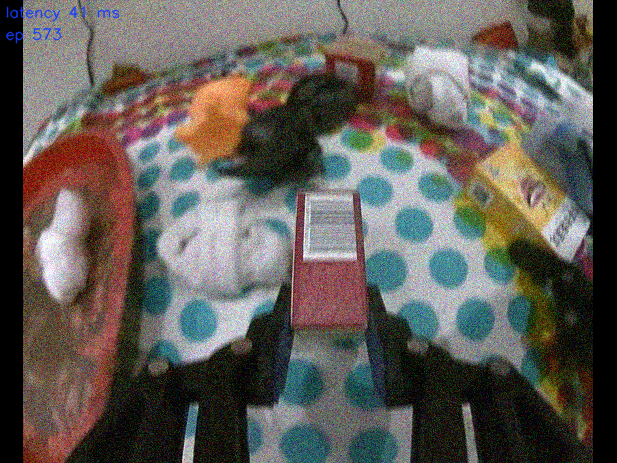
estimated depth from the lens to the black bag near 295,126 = 17 cm
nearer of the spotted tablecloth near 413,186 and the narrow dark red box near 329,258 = The narrow dark red box
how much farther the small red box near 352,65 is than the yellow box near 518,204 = 7 cm
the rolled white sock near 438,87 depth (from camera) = 16 cm
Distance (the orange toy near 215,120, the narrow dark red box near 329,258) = 12 cm
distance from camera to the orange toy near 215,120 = 17 cm
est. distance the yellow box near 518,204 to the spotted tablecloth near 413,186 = 7 cm
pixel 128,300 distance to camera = 12 cm
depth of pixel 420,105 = 19 cm
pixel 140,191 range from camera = 19 cm
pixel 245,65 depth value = 28 cm
